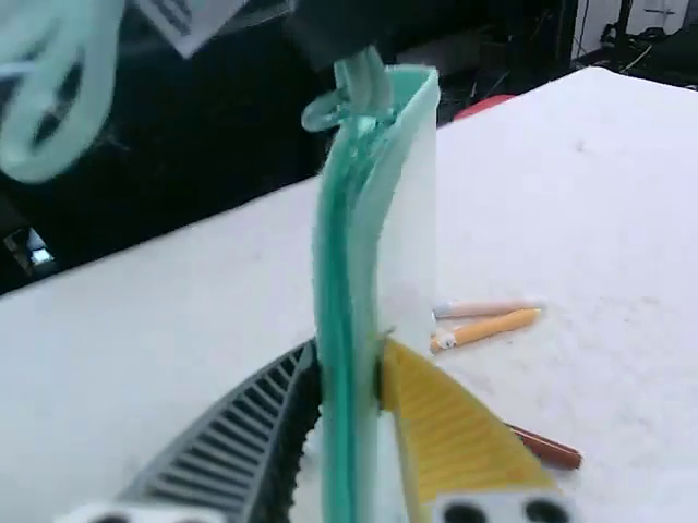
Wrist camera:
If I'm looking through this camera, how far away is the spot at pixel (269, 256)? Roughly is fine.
It's roughly 47 centimeters from the lens.

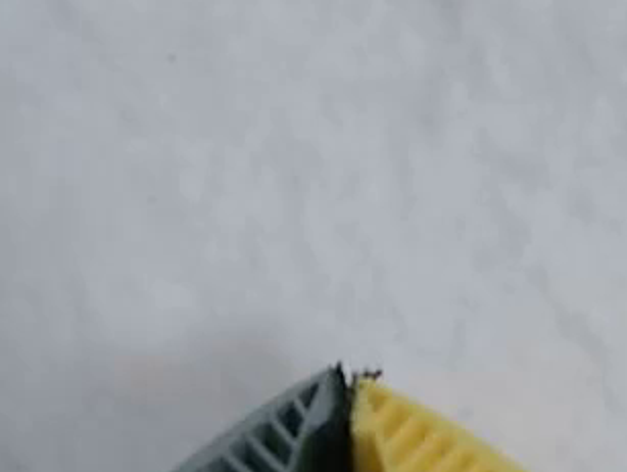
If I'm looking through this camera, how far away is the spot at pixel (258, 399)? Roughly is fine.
It's roughly 15 centimeters from the lens.

